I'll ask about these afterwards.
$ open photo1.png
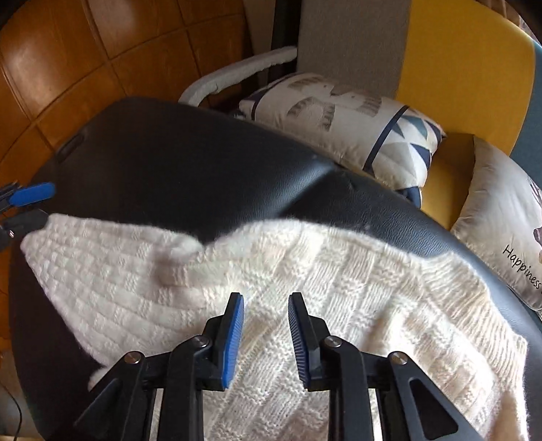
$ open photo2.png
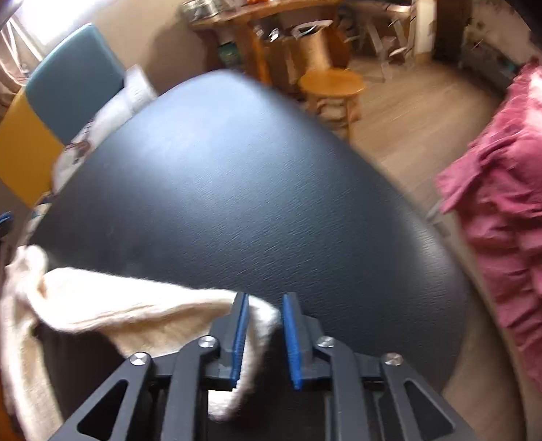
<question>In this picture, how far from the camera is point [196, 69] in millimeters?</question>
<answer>958 mm.</answer>
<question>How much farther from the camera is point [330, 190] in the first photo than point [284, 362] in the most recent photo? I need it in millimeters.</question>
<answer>83 mm.</answer>
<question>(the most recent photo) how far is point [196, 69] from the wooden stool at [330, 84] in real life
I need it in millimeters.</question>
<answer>715 mm.</answer>
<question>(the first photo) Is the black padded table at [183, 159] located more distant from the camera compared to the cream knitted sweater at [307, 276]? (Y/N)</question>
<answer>Y.</answer>
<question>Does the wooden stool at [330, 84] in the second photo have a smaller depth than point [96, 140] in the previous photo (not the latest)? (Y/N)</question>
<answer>N.</answer>
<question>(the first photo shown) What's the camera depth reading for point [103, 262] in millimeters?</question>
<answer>195 mm.</answer>
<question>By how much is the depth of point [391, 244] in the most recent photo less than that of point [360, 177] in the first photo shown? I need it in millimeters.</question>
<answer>71 mm.</answer>
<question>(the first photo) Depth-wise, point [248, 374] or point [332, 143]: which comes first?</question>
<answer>Point [248, 374].</answer>
